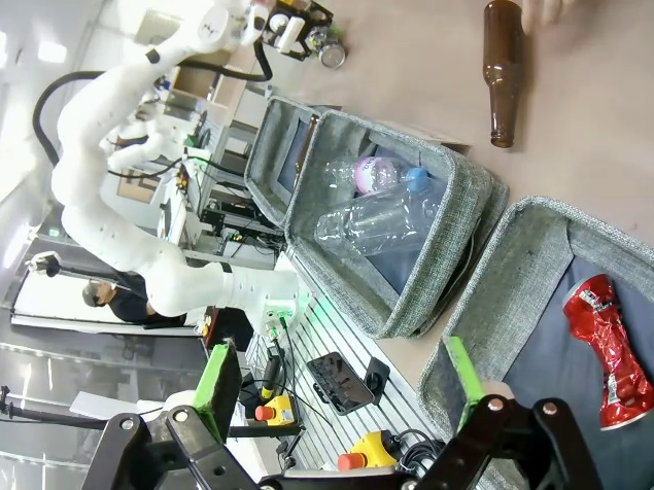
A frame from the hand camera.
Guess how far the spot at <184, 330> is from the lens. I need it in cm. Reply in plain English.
Roughly 351.2 centimeters from the viewpoint.
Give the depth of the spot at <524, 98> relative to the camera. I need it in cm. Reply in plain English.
I'd estimate 37.0 centimeters.
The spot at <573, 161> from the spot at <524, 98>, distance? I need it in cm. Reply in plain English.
My estimate is 10.4 centimeters.
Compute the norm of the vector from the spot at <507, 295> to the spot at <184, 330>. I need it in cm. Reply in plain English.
Roughly 365.1 centimeters.
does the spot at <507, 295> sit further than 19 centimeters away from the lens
yes
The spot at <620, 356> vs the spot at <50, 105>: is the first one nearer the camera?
yes
